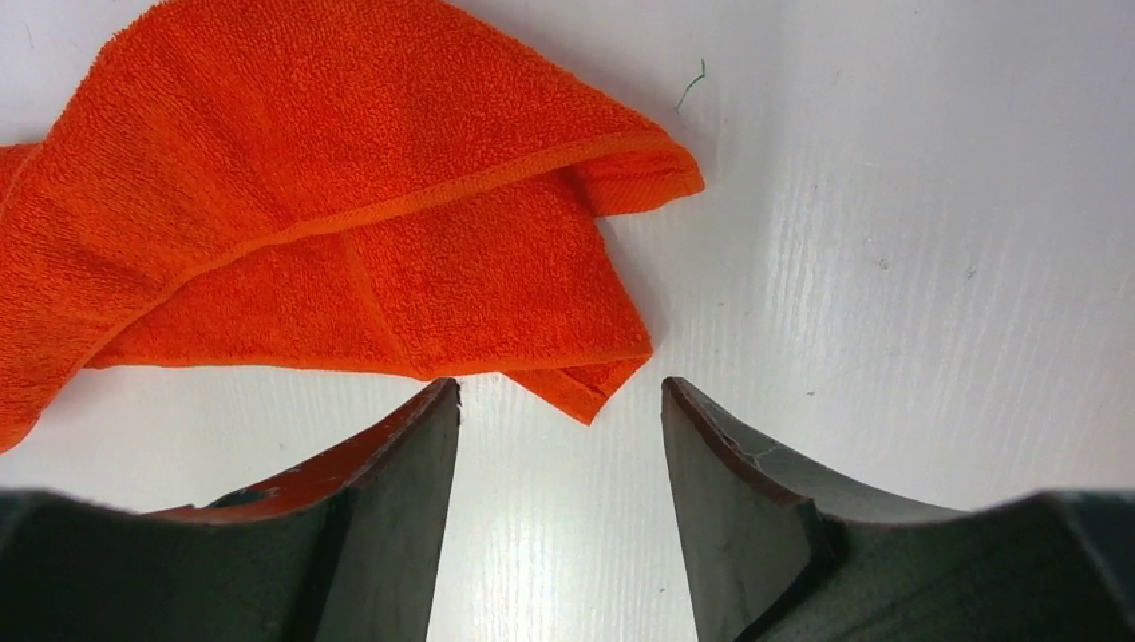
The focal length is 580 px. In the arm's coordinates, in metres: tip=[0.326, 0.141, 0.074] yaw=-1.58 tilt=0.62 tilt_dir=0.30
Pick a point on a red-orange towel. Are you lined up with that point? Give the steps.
Red-orange towel: pixel (320, 177)
Going straight down, the gripper lands at: (593, 325)
Offset right in the image: about -0.089 m
Offset up in the image: about 0.049 m
Image right, in the arm's axes = (cos(yaw), sin(yaw)) = (cos(-1.58), sin(-1.58)) = (-0.009, -1.000)
Image up, in the arm's axes = (-sin(yaw), cos(yaw)) = (1.000, -0.009)
Move = offset right * image right + offset up * image up = -0.089 * (-0.009, -1.000) + 0.049 * (1.000, -0.009) = (0.050, 0.089) m
New position = tip + move = (0.326, 0.141) + (0.050, 0.089) = (0.376, 0.230) m
Length of the move = sqrt(0.050^2 + 0.089^2) = 0.102 m
Lined up (within 0.02 m)? 0.102 >= 0.02, so no
